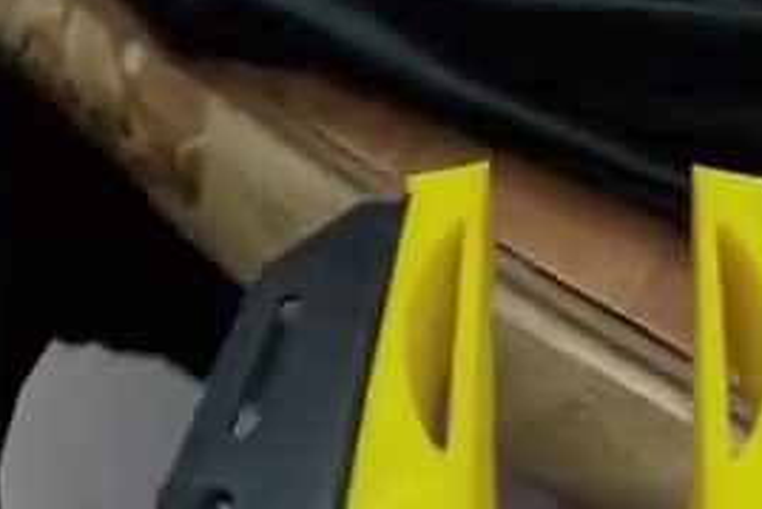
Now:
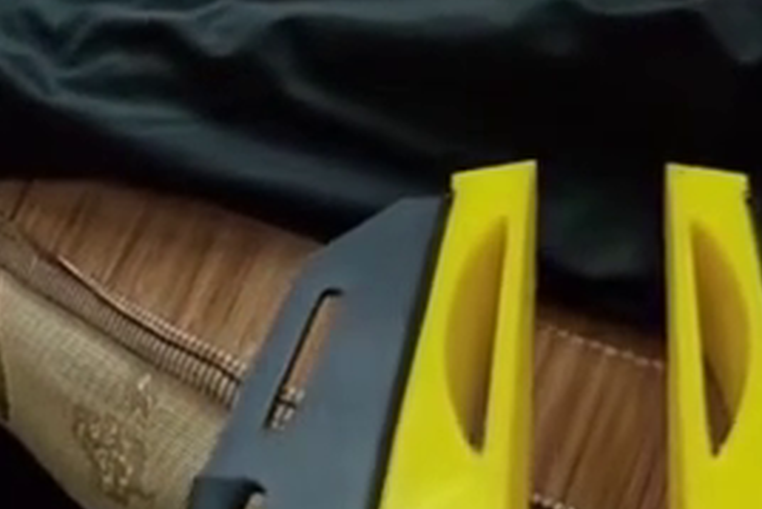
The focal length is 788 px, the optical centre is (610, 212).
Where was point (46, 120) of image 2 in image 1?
out of view
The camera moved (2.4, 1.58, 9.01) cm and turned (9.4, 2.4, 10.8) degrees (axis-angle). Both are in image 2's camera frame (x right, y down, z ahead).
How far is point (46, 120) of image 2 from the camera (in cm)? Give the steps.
Match in image 1: out of view, so can't triangulate
Estimated depth ≈ 23.7 cm
